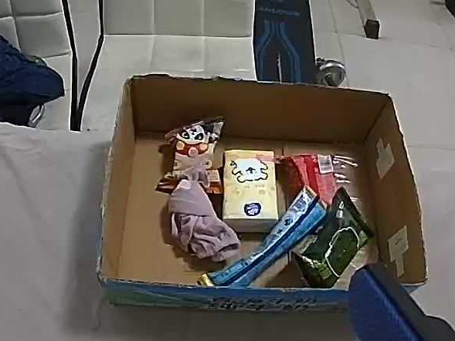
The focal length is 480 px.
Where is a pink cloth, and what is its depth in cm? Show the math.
Pixel: (201, 232)
Opposite edges: (180, 180), (216, 259)
Size in the image = √((216 − 180)² + (259 − 180)²) = 87 px
True size ≈ 9.6 cm
Distance from the camera = focal length × true size ÷ size in the image = 480 × 9.6 ÷ 87 = 53.0 cm
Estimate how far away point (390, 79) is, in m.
1.65
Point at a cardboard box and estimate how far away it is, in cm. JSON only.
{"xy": [141, 267], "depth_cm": 50.7}
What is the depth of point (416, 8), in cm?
194.2
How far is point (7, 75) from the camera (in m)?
1.00
